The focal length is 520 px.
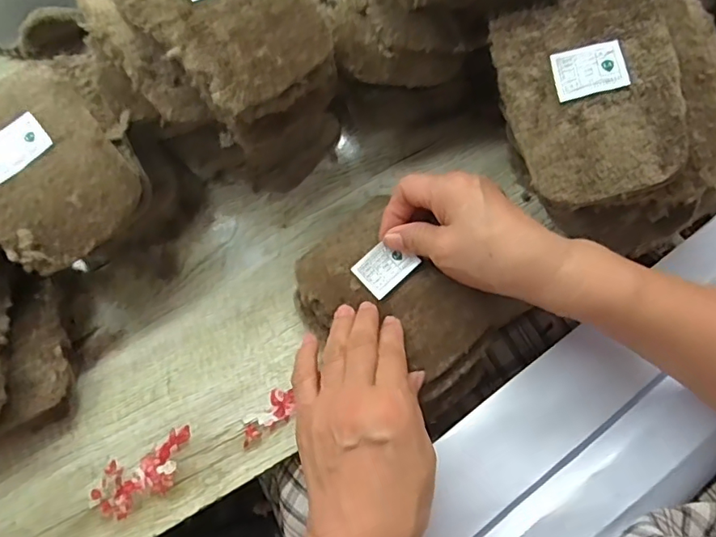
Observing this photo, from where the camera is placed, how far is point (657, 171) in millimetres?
291

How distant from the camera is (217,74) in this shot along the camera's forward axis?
11.28 inches

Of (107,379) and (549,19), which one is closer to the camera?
(549,19)

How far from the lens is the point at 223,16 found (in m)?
0.30

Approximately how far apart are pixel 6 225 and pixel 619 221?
0.39m

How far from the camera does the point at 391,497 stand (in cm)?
26.4

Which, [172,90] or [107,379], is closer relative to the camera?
[172,90]

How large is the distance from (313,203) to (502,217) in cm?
16.0

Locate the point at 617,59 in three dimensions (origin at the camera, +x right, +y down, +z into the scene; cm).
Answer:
(15.4, -12.4, 29.9)

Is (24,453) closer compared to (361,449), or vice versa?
(361,449)

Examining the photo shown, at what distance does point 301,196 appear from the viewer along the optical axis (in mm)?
406

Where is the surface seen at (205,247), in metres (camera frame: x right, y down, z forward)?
(-0.115, -0.016, 0.400)

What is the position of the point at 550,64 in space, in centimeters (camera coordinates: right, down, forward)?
(11.7, -12.4, 30.9)

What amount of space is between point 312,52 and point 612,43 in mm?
178

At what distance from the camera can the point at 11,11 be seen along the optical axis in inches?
18.00

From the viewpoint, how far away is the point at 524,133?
31.3cm

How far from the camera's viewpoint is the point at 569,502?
32.2cm

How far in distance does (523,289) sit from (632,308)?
0.06 meters

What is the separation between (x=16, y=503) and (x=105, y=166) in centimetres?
23.1

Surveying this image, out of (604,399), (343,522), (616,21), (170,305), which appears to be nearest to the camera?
(343,522)

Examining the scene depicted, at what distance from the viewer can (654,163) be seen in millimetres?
292

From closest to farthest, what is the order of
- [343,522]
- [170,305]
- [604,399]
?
[343,522], [604,399], [170,305]

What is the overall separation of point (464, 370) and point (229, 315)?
0.17m
